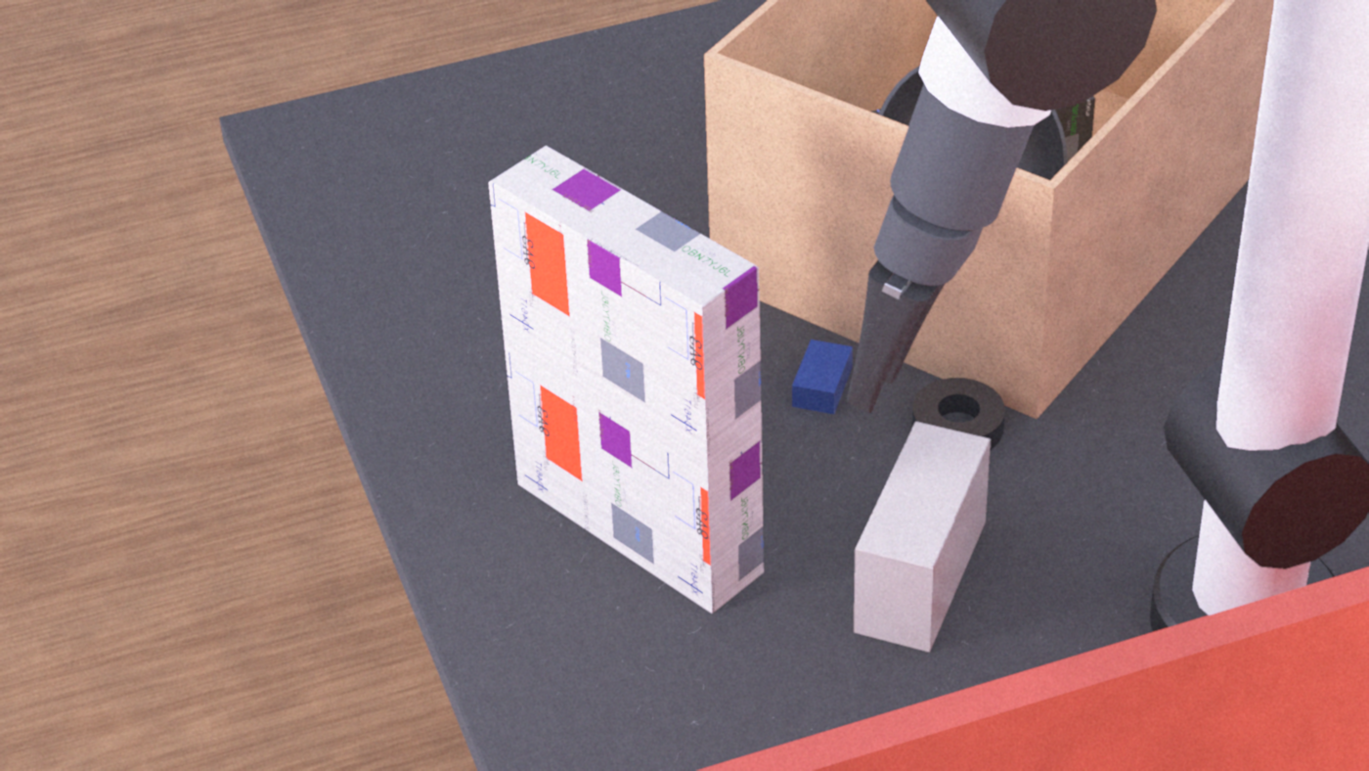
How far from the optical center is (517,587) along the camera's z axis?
1976 mm

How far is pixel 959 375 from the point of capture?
211.4 centimetres

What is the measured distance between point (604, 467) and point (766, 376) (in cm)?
23.0

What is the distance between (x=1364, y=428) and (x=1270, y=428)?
348 millimetres

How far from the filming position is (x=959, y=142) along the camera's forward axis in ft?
4.91

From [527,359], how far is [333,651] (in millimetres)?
1103

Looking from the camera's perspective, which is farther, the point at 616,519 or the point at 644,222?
the point at 616,519

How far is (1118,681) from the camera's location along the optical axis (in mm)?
1336

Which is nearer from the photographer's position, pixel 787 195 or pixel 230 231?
pixel 787 195

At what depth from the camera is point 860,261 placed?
2107 millimetres

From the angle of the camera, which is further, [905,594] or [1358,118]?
[905,594]

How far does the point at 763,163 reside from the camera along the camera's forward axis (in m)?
2.11

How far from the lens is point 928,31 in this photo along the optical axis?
7.787ft

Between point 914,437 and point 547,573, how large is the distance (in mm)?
281

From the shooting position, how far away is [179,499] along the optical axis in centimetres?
315.8

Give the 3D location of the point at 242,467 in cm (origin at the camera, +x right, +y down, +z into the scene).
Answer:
(-51.0, 9.4, 319.4)

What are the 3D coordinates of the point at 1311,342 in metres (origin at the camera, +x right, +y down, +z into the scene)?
(0.387, -0.026, 1.703)
